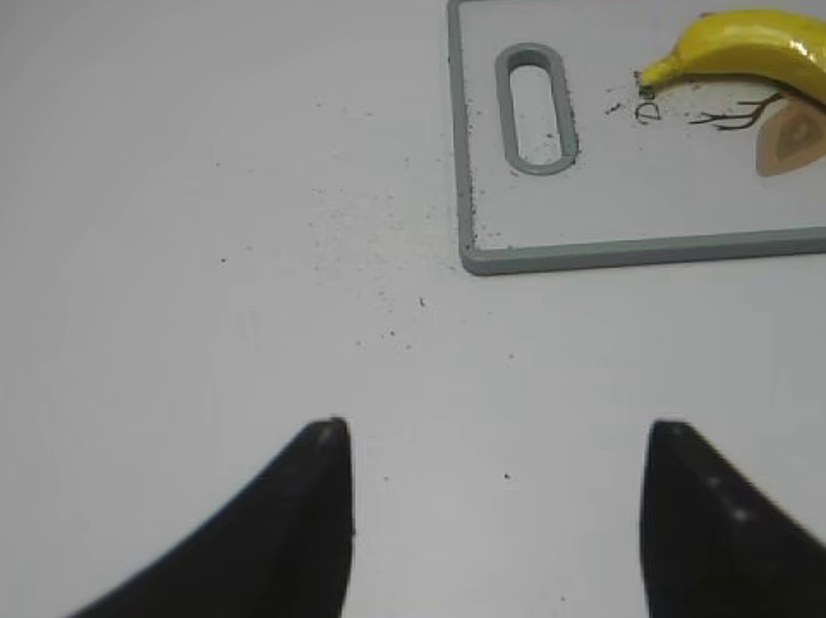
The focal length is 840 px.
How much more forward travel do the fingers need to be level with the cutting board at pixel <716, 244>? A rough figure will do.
11 inches.

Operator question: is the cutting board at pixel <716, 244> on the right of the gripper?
Yes.

